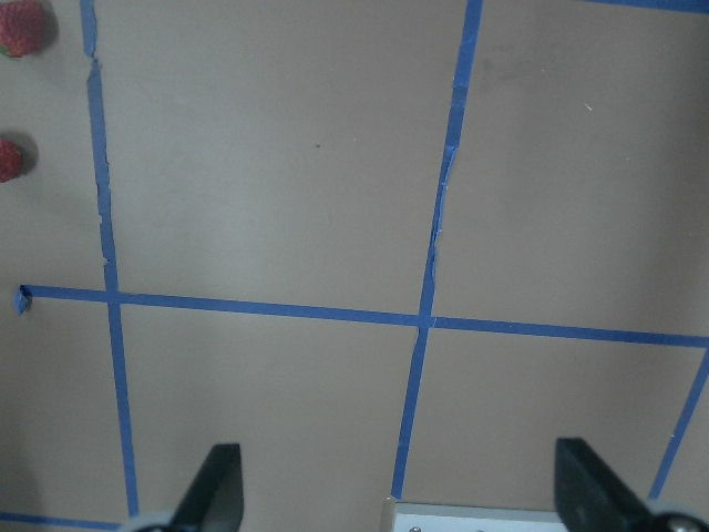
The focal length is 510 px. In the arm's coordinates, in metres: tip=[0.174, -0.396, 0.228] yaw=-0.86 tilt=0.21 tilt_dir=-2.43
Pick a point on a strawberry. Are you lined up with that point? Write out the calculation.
Strawberry: pixel (11, 154)
Going straight down, the gripper lands at: (374, 248)
Gap right in the picture ≈ -0.243 m
Gap up in the picture ≈ 0.077 m
Picture right, in the arm's axes = (cos(yaw), sin(yaw)) = (cos(-0.86), sin(-0.86)) = (0.652, -0.758)
Picture up, in the arm's axes = (-sin(yaw), cos(yaw)) = (0.758, 0.652)
Move = gap right × picture right + gap up × picture up = -0.243 × (0.652, -0.758) + 0.077 × (0.758, 0.652) = (-0.100, 0.234) m
Target = tip + move = (0.174, -0.396) + (-0.100, 0.234) = (0.074, -0.162) m
Distance to move = √((-0.100)² + 0.234²) = 0.254 m
Lined up (within 0.02 m)? 0.254 ≥ 0.02, so no
